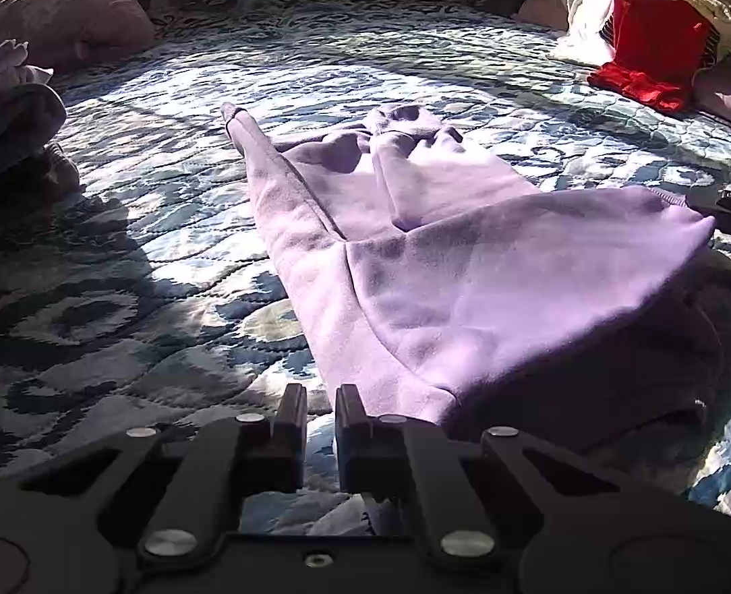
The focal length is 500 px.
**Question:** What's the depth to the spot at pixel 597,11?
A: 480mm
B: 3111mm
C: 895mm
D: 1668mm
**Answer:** C

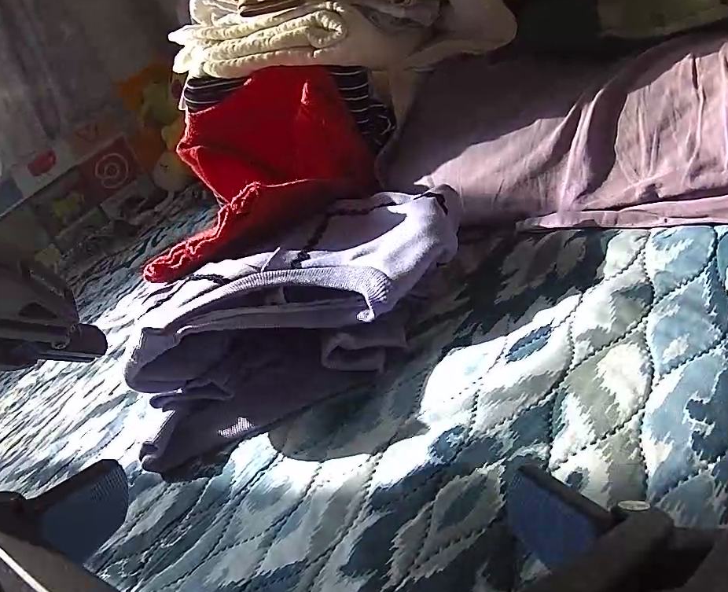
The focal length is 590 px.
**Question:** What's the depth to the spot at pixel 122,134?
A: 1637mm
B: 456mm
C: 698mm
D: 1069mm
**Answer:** A

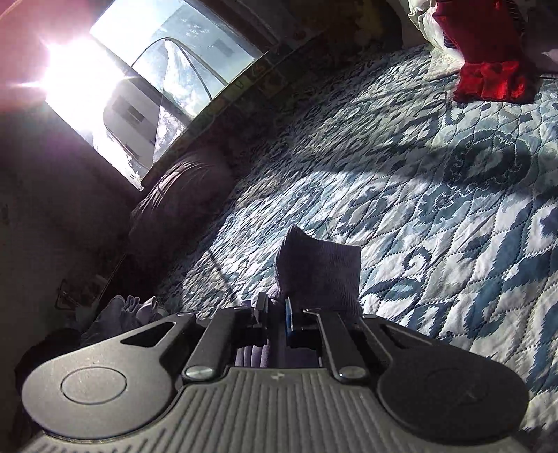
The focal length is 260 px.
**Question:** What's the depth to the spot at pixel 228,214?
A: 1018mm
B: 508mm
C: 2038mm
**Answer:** A

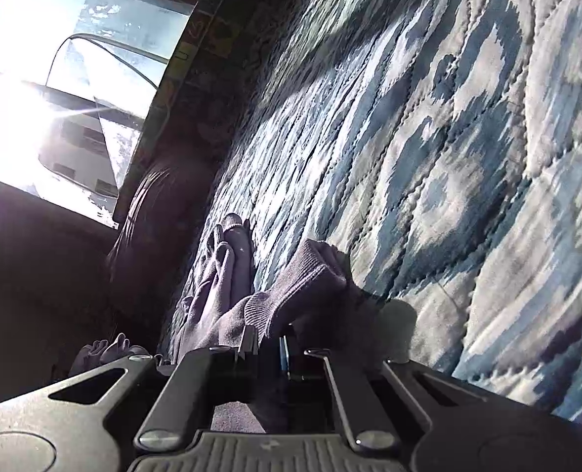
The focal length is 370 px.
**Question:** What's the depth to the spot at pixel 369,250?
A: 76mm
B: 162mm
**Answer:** B

